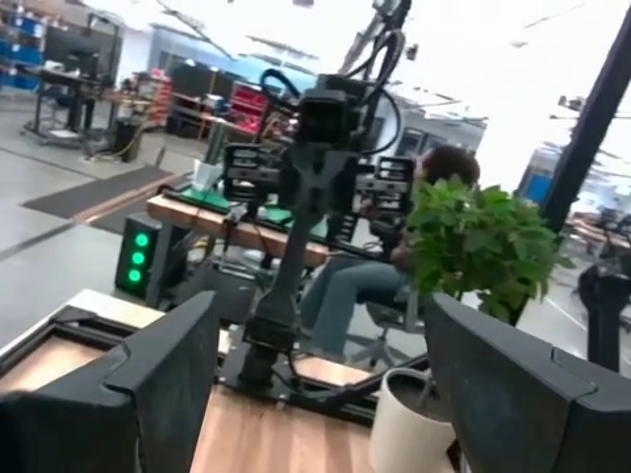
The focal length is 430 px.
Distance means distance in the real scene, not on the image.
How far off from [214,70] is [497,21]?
320.8 centimetres

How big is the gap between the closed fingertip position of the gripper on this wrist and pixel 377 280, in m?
1.57

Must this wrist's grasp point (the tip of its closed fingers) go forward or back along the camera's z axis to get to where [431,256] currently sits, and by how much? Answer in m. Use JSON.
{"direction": "forward", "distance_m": 0.474}

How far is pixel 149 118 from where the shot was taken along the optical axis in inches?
212.08

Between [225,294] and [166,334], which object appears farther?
[225,294]

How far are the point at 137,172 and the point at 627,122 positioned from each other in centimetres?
541.6

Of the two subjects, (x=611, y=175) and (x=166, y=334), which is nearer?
(x=166, y=334)

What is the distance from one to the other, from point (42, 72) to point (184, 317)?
640.5 centimetres

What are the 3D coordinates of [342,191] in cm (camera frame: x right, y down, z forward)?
(2.6, -4.4, 42.0)

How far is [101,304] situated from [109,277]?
2.13 meters

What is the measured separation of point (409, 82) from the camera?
466.1 centimetres

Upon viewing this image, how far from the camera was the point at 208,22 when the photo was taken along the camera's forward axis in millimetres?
5113

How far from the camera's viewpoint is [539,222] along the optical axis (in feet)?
1.79

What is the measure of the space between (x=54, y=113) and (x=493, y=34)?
5278 mm

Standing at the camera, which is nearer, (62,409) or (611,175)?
(62,409)

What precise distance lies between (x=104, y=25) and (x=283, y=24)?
2208 millimetres

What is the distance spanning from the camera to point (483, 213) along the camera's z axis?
0.54 meters

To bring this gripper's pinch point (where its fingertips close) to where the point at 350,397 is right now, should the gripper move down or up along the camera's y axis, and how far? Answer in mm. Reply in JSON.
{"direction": "down", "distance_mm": 265}

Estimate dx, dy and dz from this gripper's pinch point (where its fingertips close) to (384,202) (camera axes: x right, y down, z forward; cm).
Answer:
(6.0, -5.2, 29.8)

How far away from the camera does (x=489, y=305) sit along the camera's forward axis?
24.42 inches

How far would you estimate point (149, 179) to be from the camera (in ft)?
16.72

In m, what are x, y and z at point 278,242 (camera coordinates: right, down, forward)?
(-0.155, 0.024, 1.729)

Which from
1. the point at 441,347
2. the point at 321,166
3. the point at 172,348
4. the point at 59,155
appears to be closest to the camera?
the point at 172,348

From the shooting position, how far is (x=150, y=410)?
0.206 ft

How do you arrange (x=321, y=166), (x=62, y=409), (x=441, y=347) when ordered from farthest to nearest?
(x=321, y=166)
(x=441, y=347)
(x=62, y=409)

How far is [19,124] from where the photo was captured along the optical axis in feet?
18.09

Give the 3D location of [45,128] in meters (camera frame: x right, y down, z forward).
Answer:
(-3.492, -1.402, 5.288)
